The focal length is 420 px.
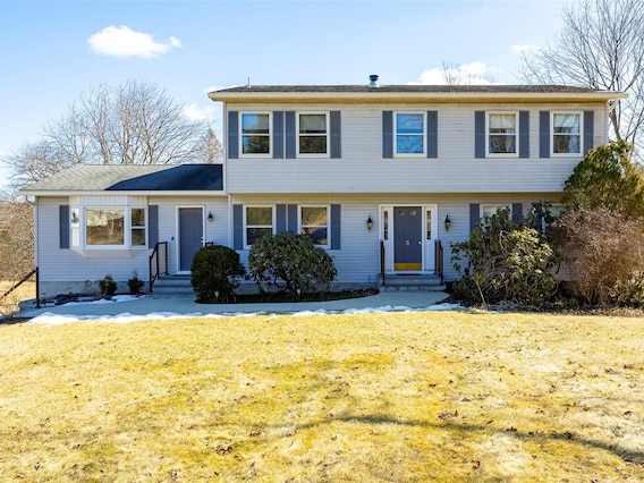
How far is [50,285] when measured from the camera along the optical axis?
13093mm

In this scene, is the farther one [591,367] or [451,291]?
[451,291]

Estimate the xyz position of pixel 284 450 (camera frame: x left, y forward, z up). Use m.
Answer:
(0.31, 3.42, -1.70)

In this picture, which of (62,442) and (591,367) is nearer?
(62,442)

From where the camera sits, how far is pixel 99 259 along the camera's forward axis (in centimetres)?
1308

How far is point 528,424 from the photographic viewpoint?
147 inches

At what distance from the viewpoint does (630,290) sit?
9404 mm

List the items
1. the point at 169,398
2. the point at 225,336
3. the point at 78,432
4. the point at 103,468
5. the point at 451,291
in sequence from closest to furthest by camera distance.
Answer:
the point at 103,468, the point at 78,432, the point at 169,398, the point at 225,336, the point at 451,291

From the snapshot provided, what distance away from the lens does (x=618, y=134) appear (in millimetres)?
20230

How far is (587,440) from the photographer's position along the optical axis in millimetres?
3395

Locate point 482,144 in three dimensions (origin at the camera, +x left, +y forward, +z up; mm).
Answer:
(-4634, 11978, 2801)

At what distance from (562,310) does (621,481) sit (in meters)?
7.38

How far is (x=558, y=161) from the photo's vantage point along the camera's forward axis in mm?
11867

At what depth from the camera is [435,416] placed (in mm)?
3975

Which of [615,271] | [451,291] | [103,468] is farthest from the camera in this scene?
[451,291]

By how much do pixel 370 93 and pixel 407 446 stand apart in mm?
10061

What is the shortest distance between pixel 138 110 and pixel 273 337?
83.3ft

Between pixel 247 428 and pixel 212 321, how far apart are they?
5034 millimetres

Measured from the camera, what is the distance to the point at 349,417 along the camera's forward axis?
3992mm

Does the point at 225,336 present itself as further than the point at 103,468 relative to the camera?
Yes

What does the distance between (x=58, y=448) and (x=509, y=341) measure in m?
6.06

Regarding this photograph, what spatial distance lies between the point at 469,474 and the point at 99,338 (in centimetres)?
666

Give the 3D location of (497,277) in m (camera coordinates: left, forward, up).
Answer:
(-4.13, 9.77, -0.84)
